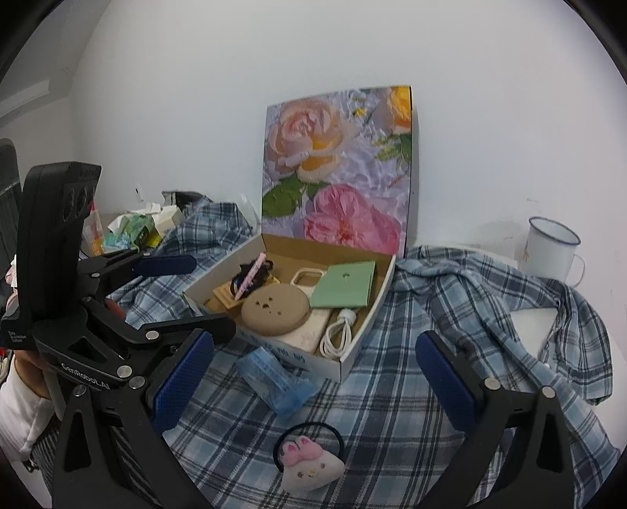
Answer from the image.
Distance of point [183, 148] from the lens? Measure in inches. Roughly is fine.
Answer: about 25 in
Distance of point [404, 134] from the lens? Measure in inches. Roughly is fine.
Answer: about 13 in
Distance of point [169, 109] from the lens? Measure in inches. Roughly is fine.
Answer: about 23 in
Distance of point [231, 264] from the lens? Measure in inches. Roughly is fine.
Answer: about 15 in
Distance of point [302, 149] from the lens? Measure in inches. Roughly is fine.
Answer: about 16 in
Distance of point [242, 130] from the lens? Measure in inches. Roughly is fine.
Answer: about 20 in
